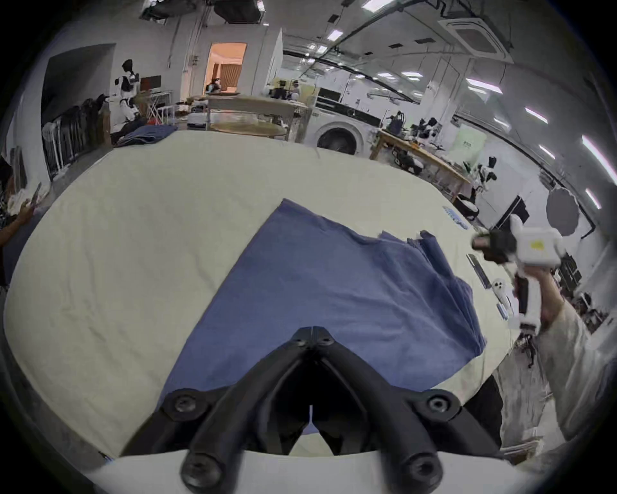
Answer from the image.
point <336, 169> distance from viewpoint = 713 millimetres
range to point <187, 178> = 401 millimetres
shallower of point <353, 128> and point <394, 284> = point <394, 284>
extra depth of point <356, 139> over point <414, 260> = 965 millimetres
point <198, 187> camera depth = 385 millimetres
